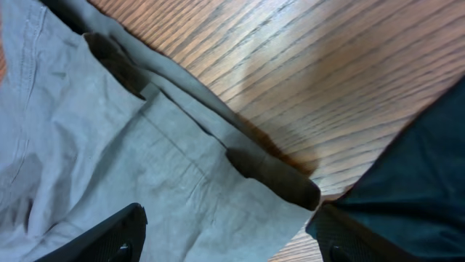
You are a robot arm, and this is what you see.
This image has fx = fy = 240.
finger-to-grey fabric at (165,163) gap: 140 mm
